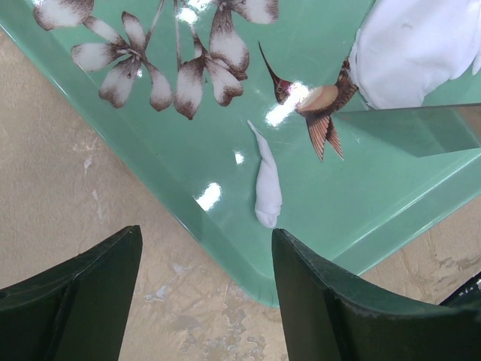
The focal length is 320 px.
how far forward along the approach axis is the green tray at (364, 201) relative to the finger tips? 53 mm in the pointing direction.
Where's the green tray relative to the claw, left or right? I'd say right.
